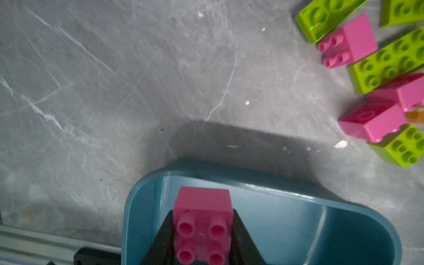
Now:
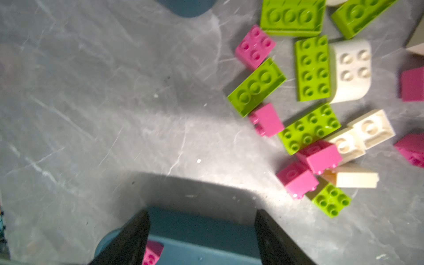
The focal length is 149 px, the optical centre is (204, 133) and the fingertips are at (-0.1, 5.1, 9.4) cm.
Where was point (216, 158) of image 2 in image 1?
[270, 99]
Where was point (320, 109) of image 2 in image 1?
[411, 35]
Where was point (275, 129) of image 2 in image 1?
[365, 51]
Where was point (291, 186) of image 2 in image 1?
[368, 127]
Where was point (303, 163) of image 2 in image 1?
[385, 100]
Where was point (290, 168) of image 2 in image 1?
[360, 111]
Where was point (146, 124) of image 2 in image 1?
[184, 54]
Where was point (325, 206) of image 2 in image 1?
[402, 152]
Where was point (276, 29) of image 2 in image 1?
out of view
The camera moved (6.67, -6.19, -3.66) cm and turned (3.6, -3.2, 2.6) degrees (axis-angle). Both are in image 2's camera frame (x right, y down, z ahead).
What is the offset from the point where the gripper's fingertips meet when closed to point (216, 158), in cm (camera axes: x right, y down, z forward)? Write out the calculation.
Same point in image 1: (270, 99)
Lens distortion: small
With the camera's turn undone = (270, 99) rotated by (-3.6, 3.2, -2.6) degrees = (278, 105)
Parallax in x = 278 − 216 = 62 px
Pixels from centre = 278 − 204 = 74 px
Depth = (focal length × move right − pixels from centre × move ahead) ÷ parallax = (149 × 6.67 − 74 × (-3.66)) ÷ 62 = (993.83 − (-270.84)) ÷ 62 = 1264.67 ÷ 62 = 20.4 cm
Right of the camera ≈ 1.7 cm
Down from the camera ≈ 3.2 cm
From the fingertips = (right, down, depth) − fingertips = (1.7, 3.2, 20.4) − (-0.1, 5.1, 9.4) = (1.8, -1.9, 11.0) cm
Is that point where the fingertips would close? no
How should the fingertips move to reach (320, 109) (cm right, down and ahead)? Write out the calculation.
Same point in image 1: (411, 35)
Lens distortion: small
With the camera's turn undone = (411, 35) rotated by (-3.6, 3.2, -2.6) degrees = (423, 31)
Parallax in x = 423 − 320 = 103 px
Pixels from centre = 423 − 204 = 219 px
Depth = (focal length × move right − pixels from centre × move ahead) ÷ parallax = (149 × 6.67 − 219 × (-3.66)) ÷ 103 = (993.83 − (-801.54)) ÷ 103 = 1795.37 ÷ 103 = 17.4 cm
Right of the camera ≈ 13.6 cm
Down from the camera ≈ -2.6 cm
From the fingertips = (right, down, depth) − fingertips = (13.6, -2.6, 17.4) − (-0.1, 5.1, 9.4) = (13.7, -7.7, 8.0) cm
Is that point where the fingertips would close? no
